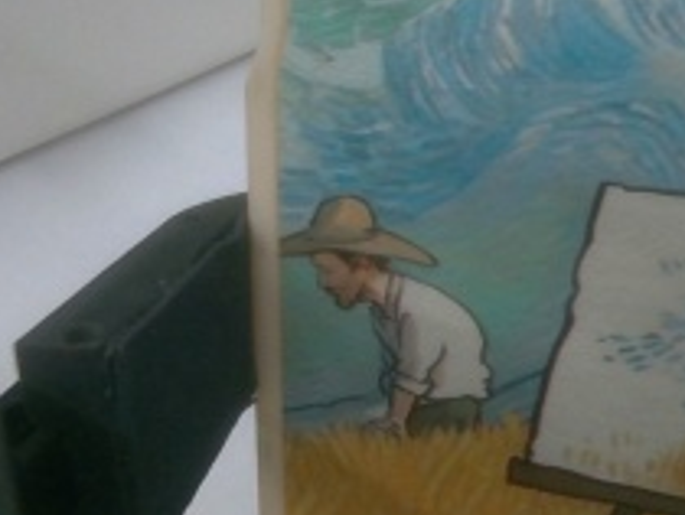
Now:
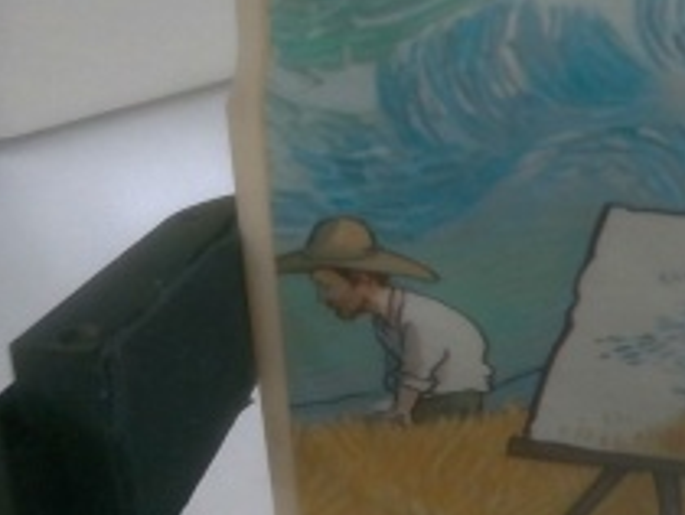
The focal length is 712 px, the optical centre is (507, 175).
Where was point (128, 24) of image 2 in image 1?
out of view
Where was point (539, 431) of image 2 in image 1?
moved
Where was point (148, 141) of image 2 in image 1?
out of view
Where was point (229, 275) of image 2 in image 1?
on the gripper
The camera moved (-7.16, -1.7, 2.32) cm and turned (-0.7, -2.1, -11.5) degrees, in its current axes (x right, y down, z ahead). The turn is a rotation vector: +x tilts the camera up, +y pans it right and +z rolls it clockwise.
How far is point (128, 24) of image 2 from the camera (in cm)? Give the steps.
Match in image 1: out of view, so can't triangulate
Depth by eye ≈ 24.1 cm
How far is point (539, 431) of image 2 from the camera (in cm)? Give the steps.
Match in image 1: it moved, so can't triangulate
Depth by eye ≈ 8.0 cm
